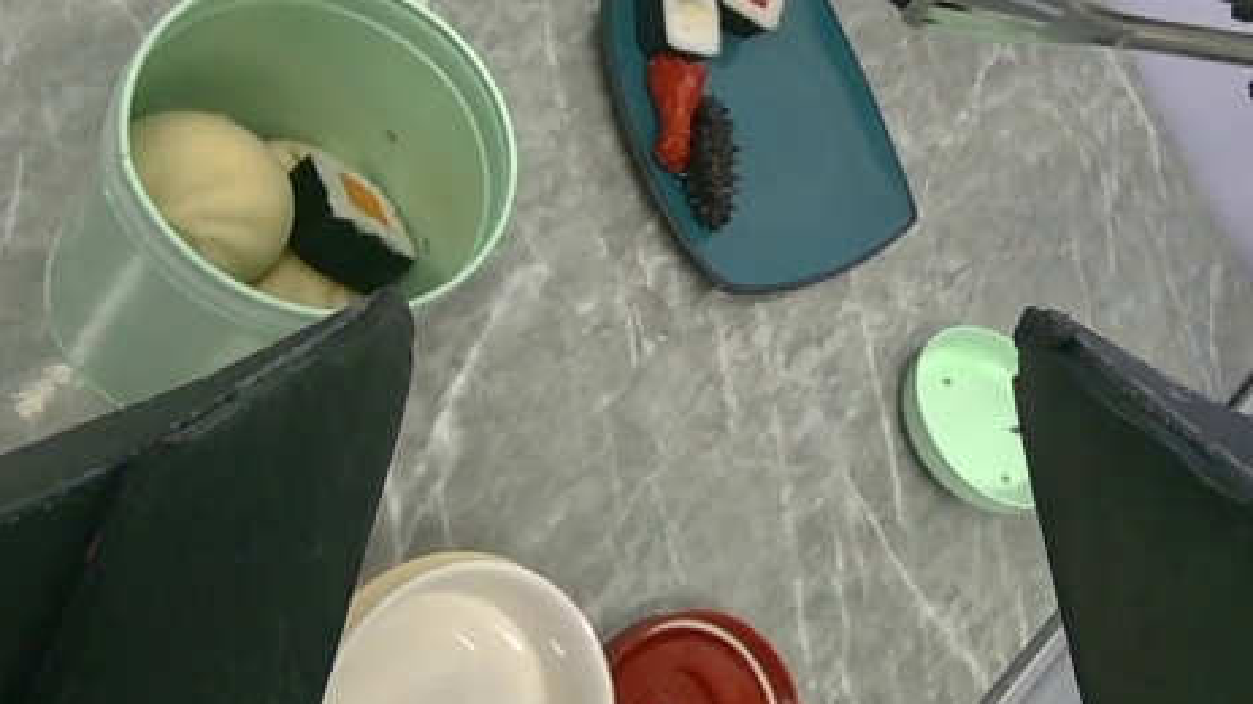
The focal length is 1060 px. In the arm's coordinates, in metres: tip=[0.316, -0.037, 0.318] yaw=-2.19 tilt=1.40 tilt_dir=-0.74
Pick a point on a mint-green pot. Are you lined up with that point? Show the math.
Mint-green pot: pixel (415, 101)
Spot straight below the gripper: (225, 567)
Error right in the image ≈ 0.003 m
Error up in the image ≈ 0.134 m
Image right, in the arm's axes = (cos(yaw), sin(yaw)) = (cos(-2.19), sin(-2.19)) = (-0.580, -0.814)
Image up, in the arm's axes = (-sin(yaw), cos(yaw)) = (0.814, -0.580)
Move = error right × image right + error up × image up = 0.003 × (-0.580, -0.814) + 0.134 × (0.814, -0.580) = (0.107, -0.080) m
New position = tip + move = (0.316, -0.037) + (0.107, -0.080) = (0.423, -0.117) m
Length of the move = √(0.107² + (-0.080)²) = 0.134 m
Lined up (within 0.02 m)? 0.134 ≥ 0.02, so no
